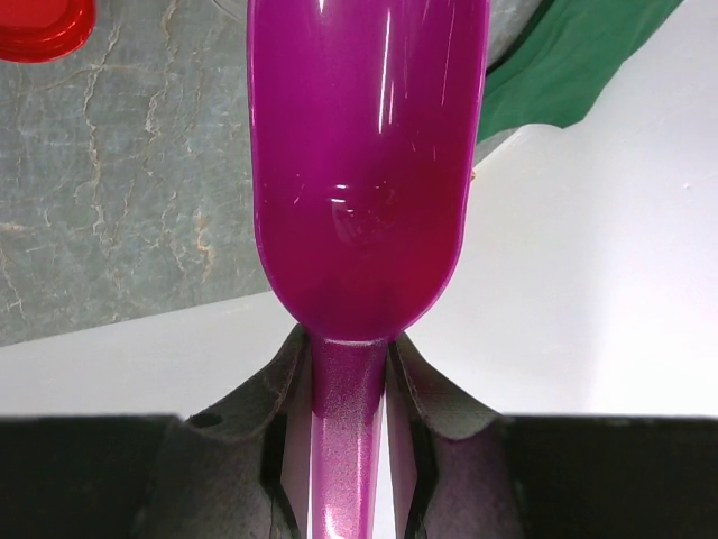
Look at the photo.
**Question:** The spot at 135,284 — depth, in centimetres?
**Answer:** 51.7 cm

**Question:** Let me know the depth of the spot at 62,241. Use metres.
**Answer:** 0.383 m

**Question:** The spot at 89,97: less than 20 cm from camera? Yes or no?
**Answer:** No

